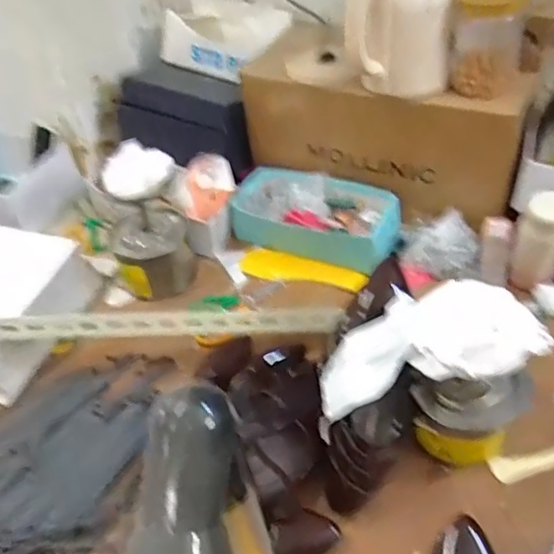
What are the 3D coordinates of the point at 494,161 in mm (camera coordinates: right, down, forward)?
(353, -188, 943)

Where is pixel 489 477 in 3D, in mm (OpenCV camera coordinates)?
(277, 261, 757)

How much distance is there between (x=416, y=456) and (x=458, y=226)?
0.403 m

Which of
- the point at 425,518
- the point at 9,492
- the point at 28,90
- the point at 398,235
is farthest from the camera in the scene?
the point at 28,90

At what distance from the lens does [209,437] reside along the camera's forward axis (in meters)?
0.303

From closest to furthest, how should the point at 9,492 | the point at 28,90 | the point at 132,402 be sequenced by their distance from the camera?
the point at 9,492, the point at 132,402, the point at 28,90

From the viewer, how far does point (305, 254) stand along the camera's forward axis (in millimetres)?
1076

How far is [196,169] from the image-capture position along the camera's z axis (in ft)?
3.518

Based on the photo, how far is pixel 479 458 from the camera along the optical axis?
2.515 ft

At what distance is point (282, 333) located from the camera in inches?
34.91

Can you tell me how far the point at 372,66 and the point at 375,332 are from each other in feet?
1.461

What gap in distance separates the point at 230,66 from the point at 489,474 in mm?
915

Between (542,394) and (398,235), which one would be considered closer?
(542,394)

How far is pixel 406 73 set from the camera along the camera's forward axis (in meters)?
0.941

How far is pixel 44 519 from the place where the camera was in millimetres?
777

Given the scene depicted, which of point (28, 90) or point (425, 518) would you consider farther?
point (28, 90)

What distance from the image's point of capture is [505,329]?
25.77 inches

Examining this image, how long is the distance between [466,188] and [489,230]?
0.278 feet

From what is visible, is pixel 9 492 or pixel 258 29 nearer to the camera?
pixel 9 492

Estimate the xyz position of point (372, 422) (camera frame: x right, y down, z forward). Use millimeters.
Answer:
(116, 177, 712)

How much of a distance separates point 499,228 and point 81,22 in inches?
34.90

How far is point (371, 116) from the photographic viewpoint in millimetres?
1026

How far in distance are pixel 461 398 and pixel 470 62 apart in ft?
1.754
